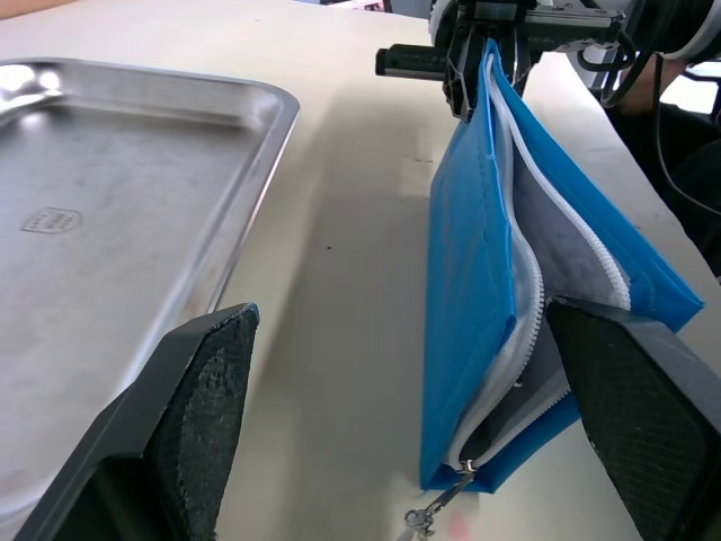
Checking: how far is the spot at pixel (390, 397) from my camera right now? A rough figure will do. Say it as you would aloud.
Fifteen centimetres
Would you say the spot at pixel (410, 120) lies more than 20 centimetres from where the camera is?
Yes
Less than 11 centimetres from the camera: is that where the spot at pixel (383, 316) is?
No
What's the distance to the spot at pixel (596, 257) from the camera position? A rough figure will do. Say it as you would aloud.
Nine centimetres
